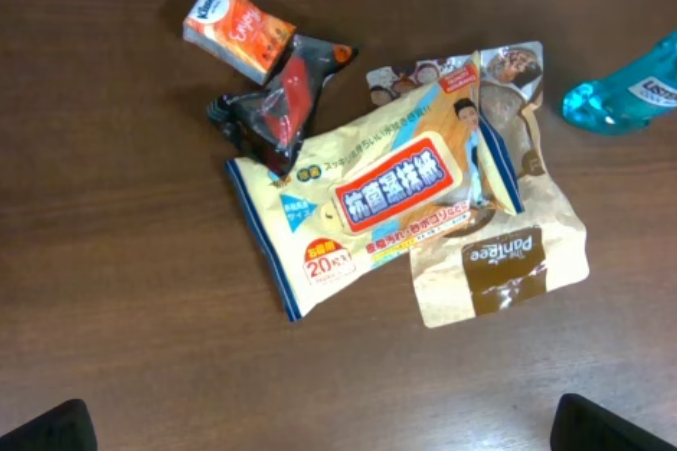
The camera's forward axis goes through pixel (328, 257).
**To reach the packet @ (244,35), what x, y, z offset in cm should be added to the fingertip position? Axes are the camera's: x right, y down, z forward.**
-6.2, -20.4, 26.3

